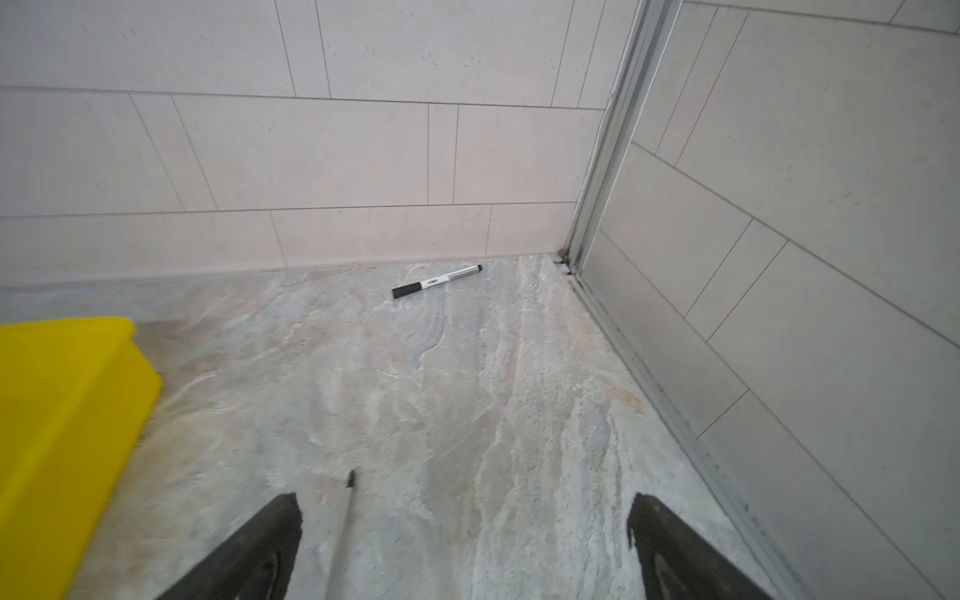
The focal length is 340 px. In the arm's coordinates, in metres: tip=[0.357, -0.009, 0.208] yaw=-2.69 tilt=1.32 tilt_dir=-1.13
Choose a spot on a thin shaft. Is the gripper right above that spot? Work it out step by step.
Thin shaft: at (344, 519)
Where the gripper would land: below the image
Gap right in the image ≈ -0.082 m
Gap up in the image ≈ 0.064 m
Image right, in the arm's axes = (cos(yaw), sin(yaw)) = (cos(-2.69), sin(-2.69)) = (-0.900, -0.436)
Image up, in the arm's axes = (-sin(yaw), cos(yaw)) = (0.436, -0.900)
Move = gap right × image right + gap up × image up = -0.082 × (-0.900, -0.436) + 0.064 × (0.436, -0.900) = (0.102, -0.022) m
New position = tip + move = (0.357, -0.009) + (0.102, -0.022) = (0.459, -0.031) m
Length of the move = √(0.102² + (-0.022)²) = 0.104 m
Lined up (within 0.02 m)? 0.104 ≥ 0.02, so no
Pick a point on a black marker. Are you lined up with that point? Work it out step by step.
Black marker: at (437, 280)
Where the gripper would land: below the image
Gap right in the image ≈ -0.026 m
Gap up in the image ≈ 0.349 m
Image right, in the arm's axes = (cos(yaw), sin(yaw)) = (cos(-2.69), sin(-2.69)) = (-0.900, -0.436)
Image up, in the arm's axes = (-sin(yaw), cos(yaw)) = (0.436, -0.900)
Move = gap right × image right + gap up × image up = -0.026 × (-0.900, -0.436) + 0.349 × (0.436, -0.900) = (0.176, -0.303) m
New position = tip + move = (0.357, -0.009) + (0.176, -0.303) = (0.533, -0.312) m
Length of the move = √(0.176² + (-0.303)²) = 0.350 m
Lined up (within 0.02 m)? 0.350 ≥ 0.02, so no
